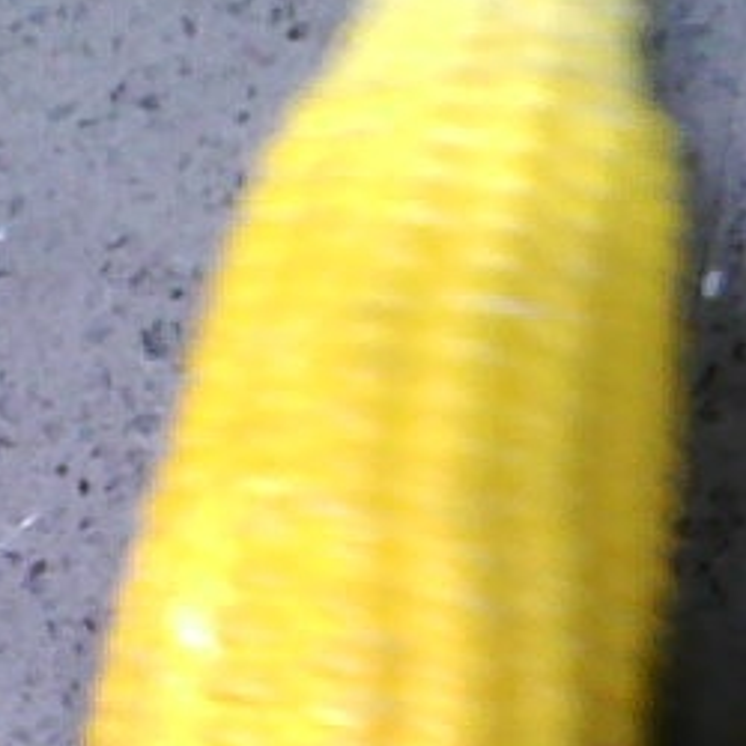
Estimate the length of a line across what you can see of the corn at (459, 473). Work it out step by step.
Actual size ≈ 4.1 cm
Edges: (167, 456), (677, 487)
Size in pixels = sqrt((677 - 167)^2 + (487 - 456)^2) = 511 px
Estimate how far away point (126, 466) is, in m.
0.164
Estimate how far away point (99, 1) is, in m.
0.180
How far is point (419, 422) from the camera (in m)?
0.113
